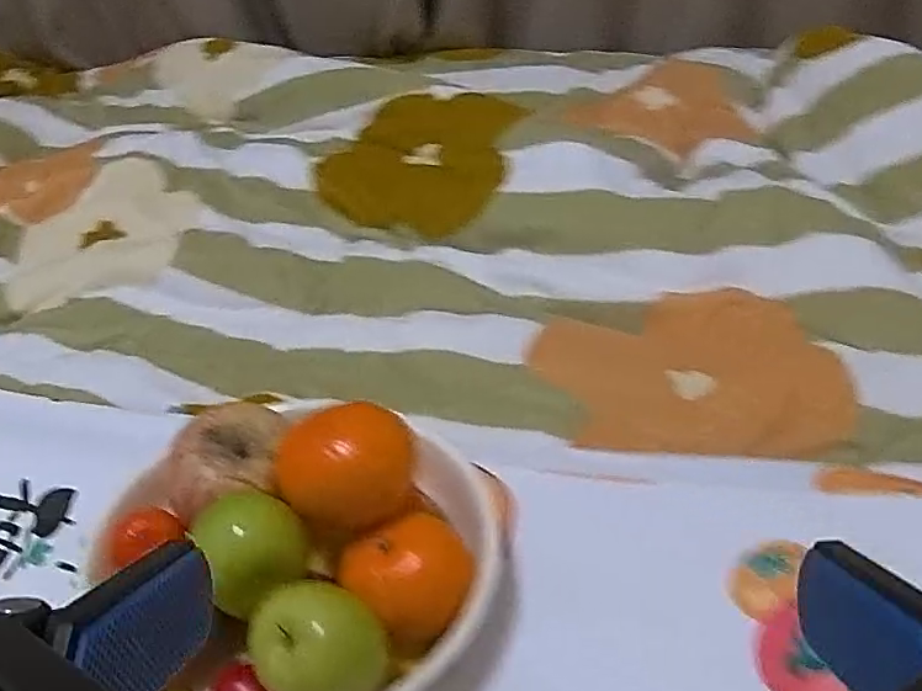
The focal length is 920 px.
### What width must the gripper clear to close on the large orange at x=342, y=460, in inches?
2.3 in.

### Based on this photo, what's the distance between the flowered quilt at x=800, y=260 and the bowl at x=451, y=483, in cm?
52.3 cm.

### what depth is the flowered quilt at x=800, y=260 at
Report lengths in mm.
829 mm.

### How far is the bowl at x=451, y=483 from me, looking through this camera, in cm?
43.0 cm.

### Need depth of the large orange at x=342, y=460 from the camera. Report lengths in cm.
37.3 cm.

